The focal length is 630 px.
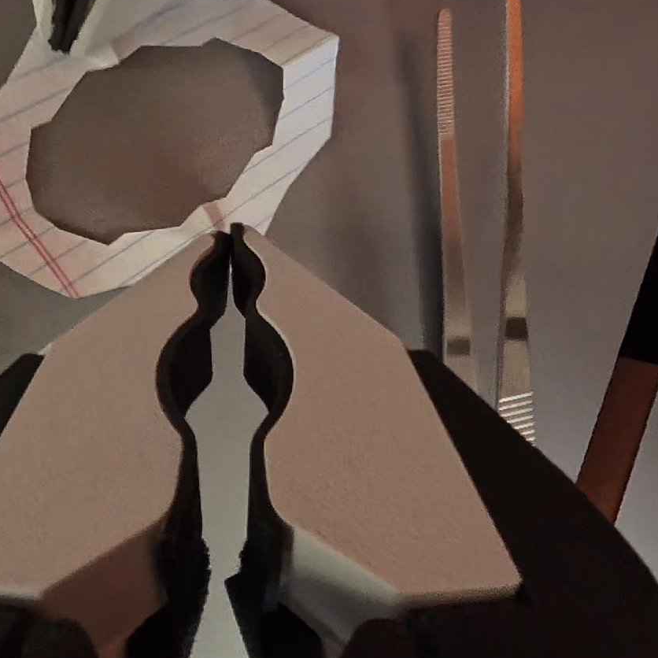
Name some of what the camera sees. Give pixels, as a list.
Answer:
- lined paper ring [146, 150]

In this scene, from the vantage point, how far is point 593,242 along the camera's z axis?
8.18 inches

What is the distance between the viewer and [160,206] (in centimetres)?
14.6

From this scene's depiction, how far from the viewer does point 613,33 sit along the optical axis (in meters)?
0.201

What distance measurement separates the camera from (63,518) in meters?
0.069

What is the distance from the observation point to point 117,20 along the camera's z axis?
0.122 metres

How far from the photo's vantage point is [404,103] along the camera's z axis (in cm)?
17.3

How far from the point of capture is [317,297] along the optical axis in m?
0.109

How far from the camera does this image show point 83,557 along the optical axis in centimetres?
6.6
